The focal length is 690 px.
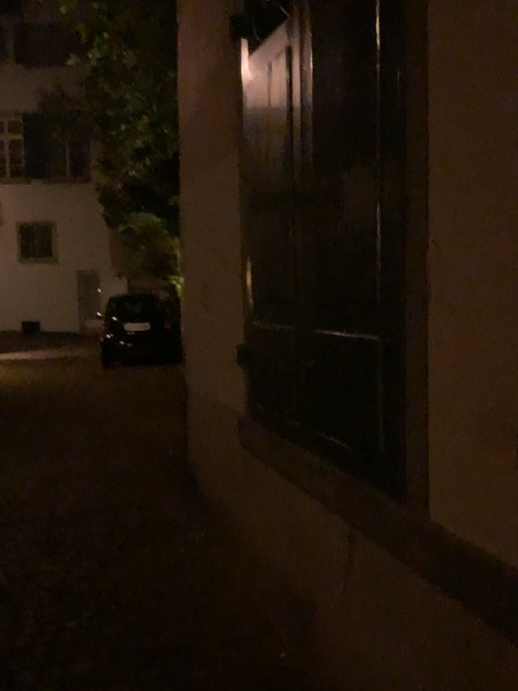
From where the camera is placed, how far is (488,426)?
1.57 metres

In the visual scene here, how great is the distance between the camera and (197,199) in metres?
3.70

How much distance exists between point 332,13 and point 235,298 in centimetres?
171

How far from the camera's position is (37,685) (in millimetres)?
2606

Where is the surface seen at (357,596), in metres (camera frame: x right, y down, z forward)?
(0.32, 0.81, 2.21)

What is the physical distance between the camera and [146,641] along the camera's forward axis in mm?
2902

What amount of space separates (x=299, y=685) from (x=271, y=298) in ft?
4.96

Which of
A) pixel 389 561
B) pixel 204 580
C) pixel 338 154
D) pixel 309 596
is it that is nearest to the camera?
pixel 389 561

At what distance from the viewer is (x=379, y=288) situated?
6.62 ft

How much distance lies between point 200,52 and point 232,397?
1788 mm

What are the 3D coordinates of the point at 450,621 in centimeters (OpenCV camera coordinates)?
(48, 70, 172)

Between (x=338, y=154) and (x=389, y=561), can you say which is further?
(x=338, y=154)

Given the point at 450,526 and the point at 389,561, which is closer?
the point at 450,526

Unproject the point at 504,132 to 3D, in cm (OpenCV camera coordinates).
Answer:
(52, -45, 146)

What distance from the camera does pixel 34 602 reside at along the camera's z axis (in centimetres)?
329

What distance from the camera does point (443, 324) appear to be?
173 centimetres

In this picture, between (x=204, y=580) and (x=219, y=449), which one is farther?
(x=219, y=449)

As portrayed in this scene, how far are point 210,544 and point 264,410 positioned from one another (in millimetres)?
1257

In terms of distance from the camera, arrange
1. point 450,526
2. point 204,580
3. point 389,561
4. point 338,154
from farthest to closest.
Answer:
point 204,580 → point 338,154 → point 389,561 → point 450,526

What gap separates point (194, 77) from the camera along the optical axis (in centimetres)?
360

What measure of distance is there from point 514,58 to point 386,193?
0.57m

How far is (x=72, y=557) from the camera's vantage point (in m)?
3.82

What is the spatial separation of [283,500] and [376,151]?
1506mm
